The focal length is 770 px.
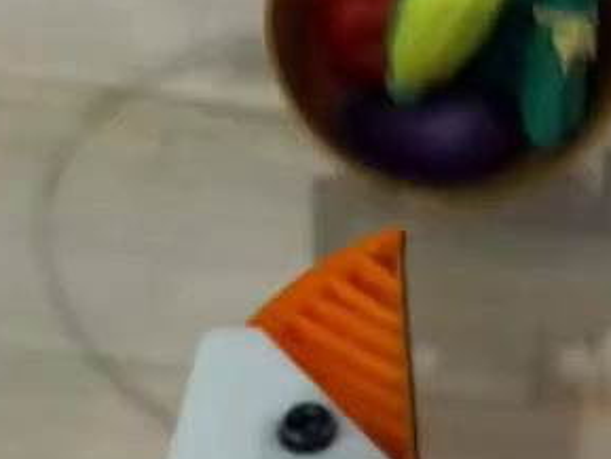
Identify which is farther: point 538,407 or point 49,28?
point 49,28

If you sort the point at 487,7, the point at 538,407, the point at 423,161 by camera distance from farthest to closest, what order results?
the point at 538,407 > the point at 423,161 > the point at 487,7

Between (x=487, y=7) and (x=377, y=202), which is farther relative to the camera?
(x=377, y=202)

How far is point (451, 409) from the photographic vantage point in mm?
396

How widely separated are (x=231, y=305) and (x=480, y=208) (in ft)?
0.461

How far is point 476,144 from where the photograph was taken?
0.320 metres

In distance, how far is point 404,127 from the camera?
0.330 metres

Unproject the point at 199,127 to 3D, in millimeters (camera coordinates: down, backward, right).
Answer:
(-53, -419, -54)

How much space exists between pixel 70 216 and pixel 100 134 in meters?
0.047

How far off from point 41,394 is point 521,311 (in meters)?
0.257

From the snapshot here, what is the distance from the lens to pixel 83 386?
422mm

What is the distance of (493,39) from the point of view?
0.314 m

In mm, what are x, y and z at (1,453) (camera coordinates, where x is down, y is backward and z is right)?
(118, -425, -158)

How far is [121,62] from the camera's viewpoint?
0.427 meters

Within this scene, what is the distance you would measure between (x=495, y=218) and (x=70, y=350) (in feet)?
0.769

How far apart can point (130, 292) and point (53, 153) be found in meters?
0.085

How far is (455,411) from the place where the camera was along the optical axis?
39.6cm

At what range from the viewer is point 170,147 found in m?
0.422

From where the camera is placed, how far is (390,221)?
40.2 centimetres

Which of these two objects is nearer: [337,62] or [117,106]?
[337,62]

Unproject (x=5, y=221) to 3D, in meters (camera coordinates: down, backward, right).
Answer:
(-0.004, -0.436, -0.158)

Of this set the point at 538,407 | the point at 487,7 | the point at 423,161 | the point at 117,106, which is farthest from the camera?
the point at 117,106

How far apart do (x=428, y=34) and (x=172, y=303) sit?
0.656ft
